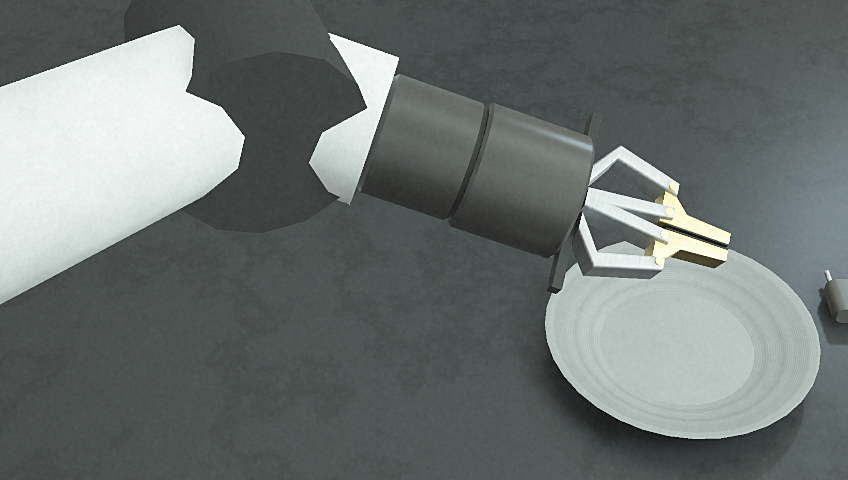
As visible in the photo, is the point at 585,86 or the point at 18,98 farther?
the point at 585,86

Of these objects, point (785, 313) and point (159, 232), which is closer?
point (785, 313)

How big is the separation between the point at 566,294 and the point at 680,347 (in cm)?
9.9

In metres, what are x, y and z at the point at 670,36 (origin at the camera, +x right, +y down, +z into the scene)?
(0.277, -0.229, 1.138)

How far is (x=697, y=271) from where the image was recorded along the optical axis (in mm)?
849

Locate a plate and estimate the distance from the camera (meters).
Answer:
(686, 345), 0.801 meters

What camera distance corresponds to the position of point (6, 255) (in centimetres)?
37.1

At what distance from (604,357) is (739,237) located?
19.4 centimetres

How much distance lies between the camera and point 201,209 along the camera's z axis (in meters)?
0.480

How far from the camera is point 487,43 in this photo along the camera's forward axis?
1.142 meters

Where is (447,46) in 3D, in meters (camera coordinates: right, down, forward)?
(0.027, -0.218, 1.141)

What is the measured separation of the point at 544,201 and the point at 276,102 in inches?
5.40

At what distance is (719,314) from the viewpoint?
82.4 centimetres

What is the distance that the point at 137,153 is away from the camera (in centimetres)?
41.3

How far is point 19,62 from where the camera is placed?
1.153 meters

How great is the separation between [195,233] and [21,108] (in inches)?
21.39

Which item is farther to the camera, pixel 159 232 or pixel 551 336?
pixel 159 232

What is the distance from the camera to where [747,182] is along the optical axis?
3.113ft
